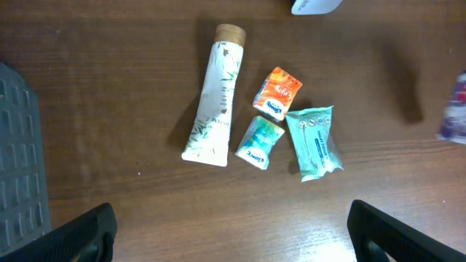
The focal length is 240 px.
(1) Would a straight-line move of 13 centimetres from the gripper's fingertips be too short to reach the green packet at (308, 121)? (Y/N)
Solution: Y
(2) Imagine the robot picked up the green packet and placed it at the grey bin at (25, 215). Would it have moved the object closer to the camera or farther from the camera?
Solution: closer
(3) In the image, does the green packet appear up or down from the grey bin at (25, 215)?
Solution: up
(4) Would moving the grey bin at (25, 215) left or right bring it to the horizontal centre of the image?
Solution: right
